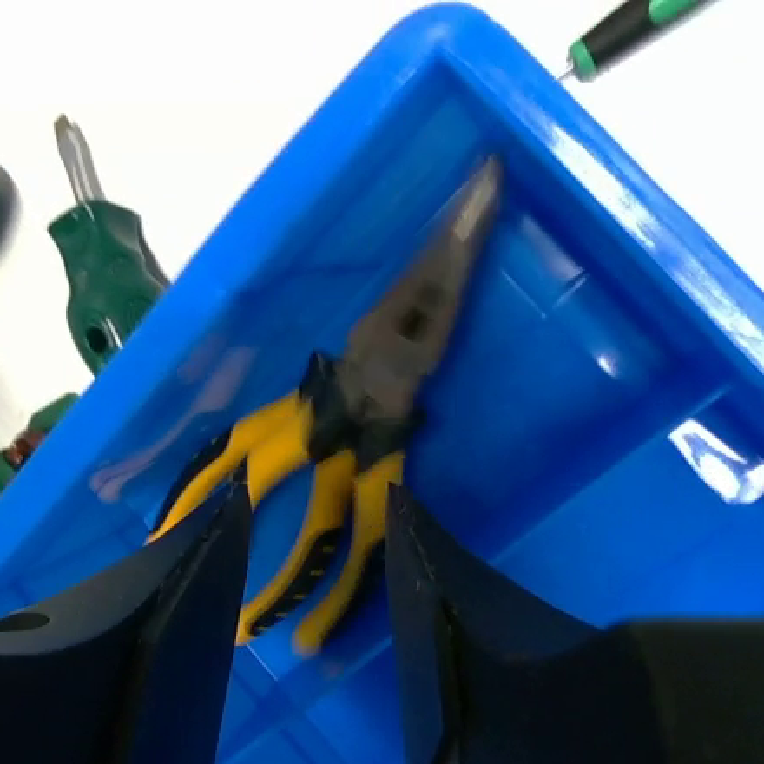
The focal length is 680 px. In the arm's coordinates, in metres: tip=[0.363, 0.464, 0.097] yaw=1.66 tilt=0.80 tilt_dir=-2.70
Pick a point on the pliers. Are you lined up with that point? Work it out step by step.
Pliers: at (349, 417)
Going straight down, the gripper lands at: (391, 455)
Offset right in the picture ≈ -0.012 m
Offset up in the picture ≈ 0.011 m
Picture right, in the arm's axes = (cos(yaw), sin(yaw)) = (cos(1.66), sin(1.66)) = (-0.089, 0.996)
Picture up, in the arm's axes = (-sin(yaw), cos(yaw)) = (-0.996, -0.089)
Move = offset right × picture right + offset up × picture up = -0.012 × (-0.089, 0.996) + 0.011 × (-0.996, -0.089) = (-0.010, -0.013) m
New position = tip + move = (0.363, 0.464) + (-0.010, -0.013) = (0.353, 0.451) m
Length of the move = √((-0.010)² + (-0.013)²) = 0.016 m
Lined up (within 0.02 m)? 0.016 < 0.02, so yes
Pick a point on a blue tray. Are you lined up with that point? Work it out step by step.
Blue tray: at (615, 355)
Going straight down, the gripper lands at: (391, 455)
Offset right in the picture ≈ 0.062 m
Offset up in the picture ≈ 0.031 m
Picture right, in the arm's axes = (cos(yaw), sin(yaw)) = (cos(1.66), sin(1.66)) = (-0.089, 0.996)
Picture up, in the arm's axes = (-sin(yaw), cos(yaw)) = (-0.996, -0.089)
Move = offset right × picture right + offset up × picture up = 0.062 × (-0.089, 0.996) + 0.031 × (-0.996, -0.089) = (-0.036, 0.059) m
New position = tip + move = (0.363, 0.464) + (-0.036, 0.059) = (0.327, 0.523) m
Length of the move = √((-0.036)² + 0.059²) = 0.069 m
Lined up (within 0.02 m)? 0.069 ≥ 0.02, so no
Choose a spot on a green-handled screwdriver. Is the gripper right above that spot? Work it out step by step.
Green-handled screwdriver: at (605, 51)
Going straight down, the gripper lands at: (391, 455)
Offset right in the picture ≈ 0.054 m
Offset up in the picture ≈ 0.111 m
Picture right, in the arm's axes = (cos(yaw), sin(yaw)) = (cos(1.66), sin(1.66)) = (-0.089, 0.996)
Picture up, in the arm's axes = (-sin(yaw), cos(yaw)) = (-0.996, -0.089)
Move = offset right × picture right + offset up × picture up = 0.054 × (-0.089, 0.996) + 0.111 × (-0.996, -0.089) = (-0.115, 0.044) m
New position = tip + move = (0.363, 0.464) + (-0.115, 0.044) = (0.248, 0.508) m
Length of the move = √((-0.115)² + 0.044²) = 0.123 m
Lined up (within 0.02 m)? 0.123 ≥ 0.02, so no
